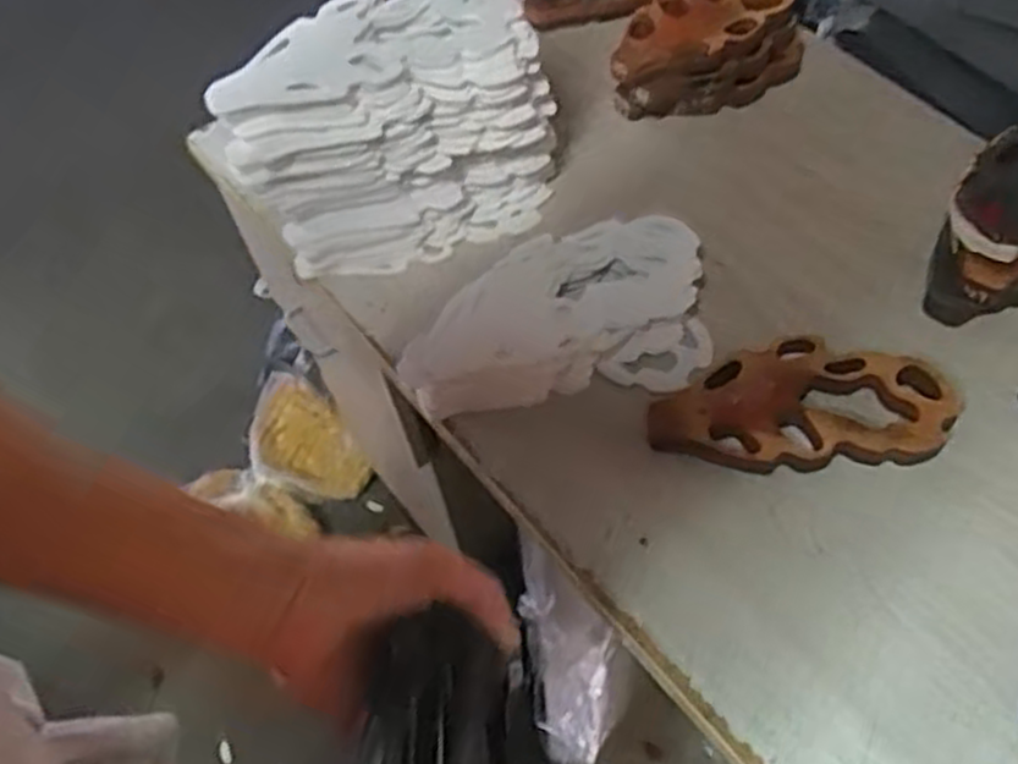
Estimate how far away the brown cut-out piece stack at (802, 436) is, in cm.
71.9
